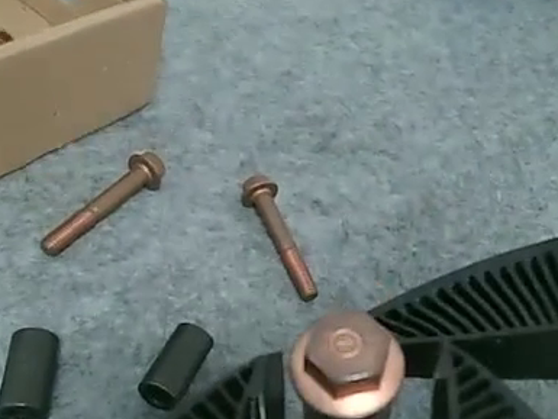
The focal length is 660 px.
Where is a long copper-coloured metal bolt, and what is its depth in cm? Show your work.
Pixel: (145, 167)
Opposite edges: (54, 256), (159, 158)
Size in pixels = √((159 - 54)² + (256 - 158)²) = 144 px
Real size ≈ 5.9 cm
Depth = focal length × real size / size in pixels = 660 × 5.9 / 144 = 27.0 cm
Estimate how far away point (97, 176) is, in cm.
26.5
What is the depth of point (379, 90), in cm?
36.3
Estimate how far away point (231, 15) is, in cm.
34.5
